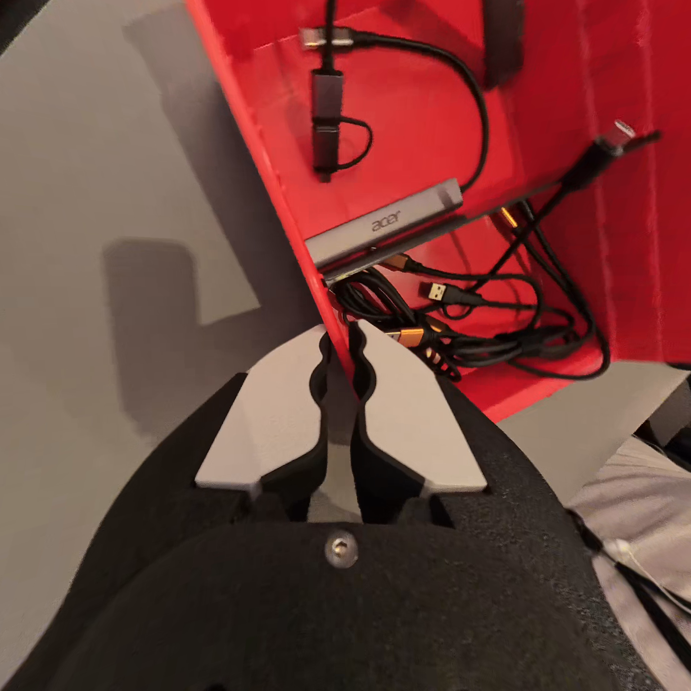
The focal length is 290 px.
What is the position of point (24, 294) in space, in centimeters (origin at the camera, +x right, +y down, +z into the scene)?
(-19.1, -3.1, 17.3)

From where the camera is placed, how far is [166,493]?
6.1cm

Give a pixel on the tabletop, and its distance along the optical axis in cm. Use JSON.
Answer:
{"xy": [93, 187], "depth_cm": 16.9}

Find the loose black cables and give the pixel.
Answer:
(467, 329)

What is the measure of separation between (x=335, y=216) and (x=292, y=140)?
5.1 cm

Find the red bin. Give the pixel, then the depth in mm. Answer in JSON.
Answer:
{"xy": [430, 112], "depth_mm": 198}

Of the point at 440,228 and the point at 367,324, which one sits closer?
the point at 367,324

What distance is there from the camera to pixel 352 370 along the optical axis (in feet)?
0.430

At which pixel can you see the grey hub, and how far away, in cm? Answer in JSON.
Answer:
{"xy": [385, 224], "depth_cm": 18.1}

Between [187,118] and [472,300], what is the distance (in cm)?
22.0

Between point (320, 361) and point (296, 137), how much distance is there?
0.532 feet

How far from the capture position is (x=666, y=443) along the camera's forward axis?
1.704 ft

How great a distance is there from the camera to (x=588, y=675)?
3.8 centimetres

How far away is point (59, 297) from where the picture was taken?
0.581 ft

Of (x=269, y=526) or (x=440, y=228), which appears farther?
(x=440, y=228)

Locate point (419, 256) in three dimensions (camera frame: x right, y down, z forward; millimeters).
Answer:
(55, -66, 216)

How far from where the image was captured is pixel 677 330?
0.182 meters

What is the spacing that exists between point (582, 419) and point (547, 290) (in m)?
0.165

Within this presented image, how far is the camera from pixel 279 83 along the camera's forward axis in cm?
17.5

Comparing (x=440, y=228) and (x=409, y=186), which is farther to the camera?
(x=409, y=186)

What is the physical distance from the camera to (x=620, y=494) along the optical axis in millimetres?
334
